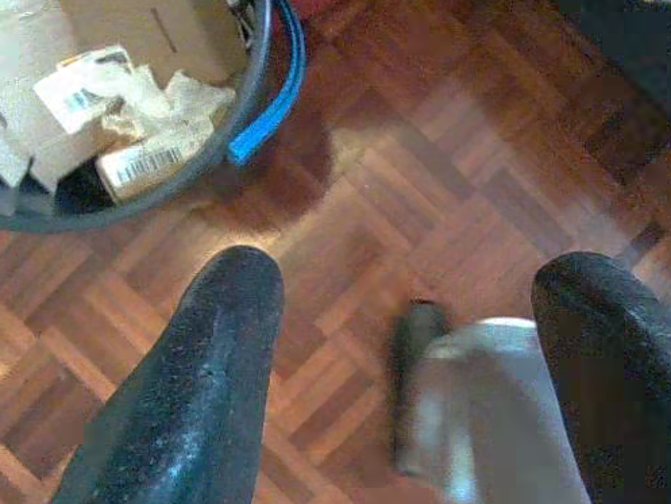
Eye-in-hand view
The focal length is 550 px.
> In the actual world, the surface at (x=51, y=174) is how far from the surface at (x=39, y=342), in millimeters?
Somewhere around 280 millimeters.
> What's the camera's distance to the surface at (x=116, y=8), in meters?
That's 0.456 meters.
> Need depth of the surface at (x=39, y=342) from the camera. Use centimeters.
The surface at (x=39, y=342) sits about 67.6 centimeters away.
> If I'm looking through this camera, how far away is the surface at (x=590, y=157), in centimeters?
Close to 61.1 centimeters.
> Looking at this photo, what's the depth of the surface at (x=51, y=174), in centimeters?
48.7 centimeters or so.
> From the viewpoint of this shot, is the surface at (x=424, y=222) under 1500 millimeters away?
Yes
